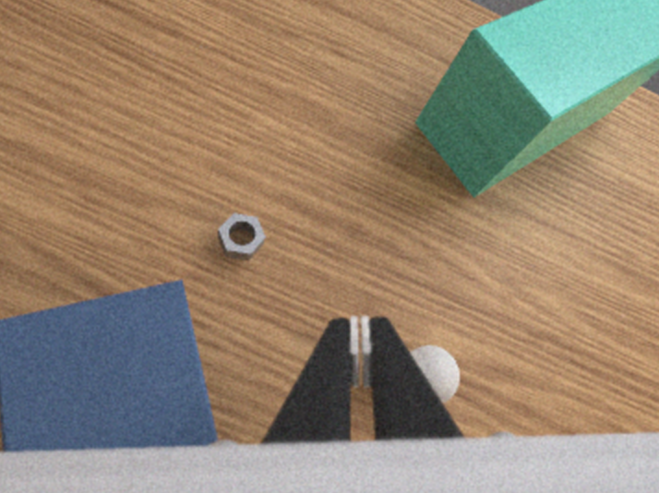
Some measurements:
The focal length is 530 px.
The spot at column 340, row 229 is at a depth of 23.2cm.
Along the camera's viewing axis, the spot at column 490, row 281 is 23.8cm out.
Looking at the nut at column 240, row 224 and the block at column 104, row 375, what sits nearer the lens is the block.
